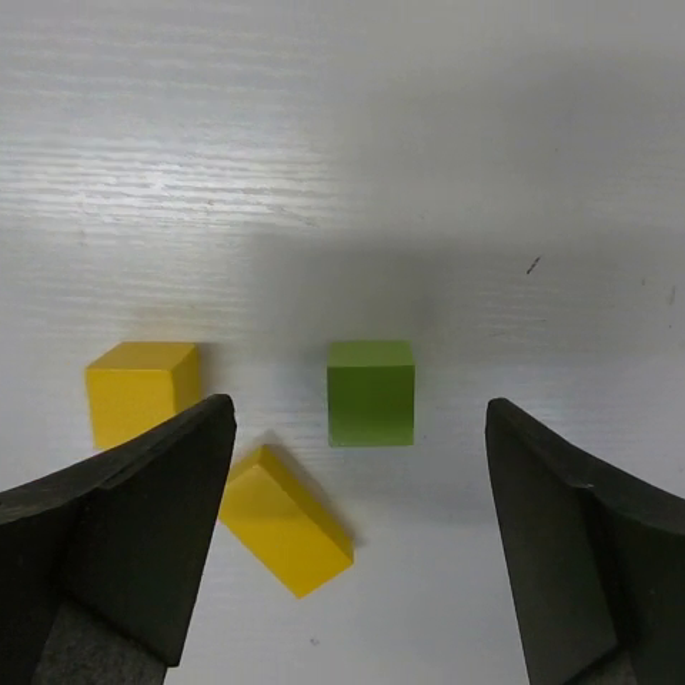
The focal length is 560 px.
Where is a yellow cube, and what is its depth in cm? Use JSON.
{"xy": [143, 384], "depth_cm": 15.5}
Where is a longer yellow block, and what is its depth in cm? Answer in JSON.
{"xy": [270, 510], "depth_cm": 18.3}
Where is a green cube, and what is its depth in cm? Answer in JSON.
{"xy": [371, 371], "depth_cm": 15.7}
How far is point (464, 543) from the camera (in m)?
0.201
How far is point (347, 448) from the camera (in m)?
0.189
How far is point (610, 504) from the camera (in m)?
0.078
